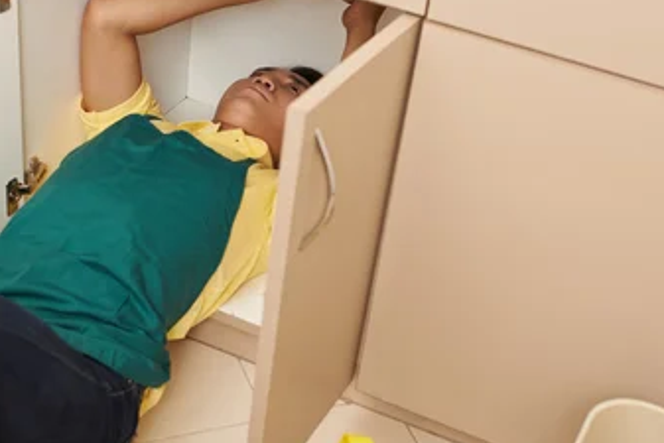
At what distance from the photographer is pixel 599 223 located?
50.6 inches

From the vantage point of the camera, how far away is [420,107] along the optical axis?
1.29 meters

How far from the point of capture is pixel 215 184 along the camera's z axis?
1.47 meters

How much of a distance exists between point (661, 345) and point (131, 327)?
2.18ft

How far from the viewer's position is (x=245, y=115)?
5.41ft

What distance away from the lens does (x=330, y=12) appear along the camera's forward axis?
192 cm

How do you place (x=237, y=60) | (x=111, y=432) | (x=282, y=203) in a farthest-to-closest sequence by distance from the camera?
(x=237, y=60), (x=111, y=432), (x=282, y=203)

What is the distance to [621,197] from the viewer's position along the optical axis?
4.12 feet

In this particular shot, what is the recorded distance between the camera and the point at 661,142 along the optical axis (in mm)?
1200

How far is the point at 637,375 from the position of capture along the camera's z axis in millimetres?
1380

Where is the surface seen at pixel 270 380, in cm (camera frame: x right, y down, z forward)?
(-7, 17, 116)

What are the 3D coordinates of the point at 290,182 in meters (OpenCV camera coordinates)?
(-0.04, -0.04, 1.01)

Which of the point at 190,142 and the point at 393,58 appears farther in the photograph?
the point at 190,142

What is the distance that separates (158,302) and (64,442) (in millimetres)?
227

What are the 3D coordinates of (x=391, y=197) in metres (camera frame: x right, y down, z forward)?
(0.08, -0.03, 1.38)

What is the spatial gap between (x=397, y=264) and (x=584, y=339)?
0.86ft

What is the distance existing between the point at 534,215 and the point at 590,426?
0.27 metres

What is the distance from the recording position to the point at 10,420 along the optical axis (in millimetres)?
1103

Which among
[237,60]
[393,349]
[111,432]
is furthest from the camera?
[237,60]

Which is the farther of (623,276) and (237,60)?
(237,60)

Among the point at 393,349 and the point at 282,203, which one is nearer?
the point at 282,203

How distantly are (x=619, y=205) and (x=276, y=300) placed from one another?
0.45 meters

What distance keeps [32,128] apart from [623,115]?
3.03 feet
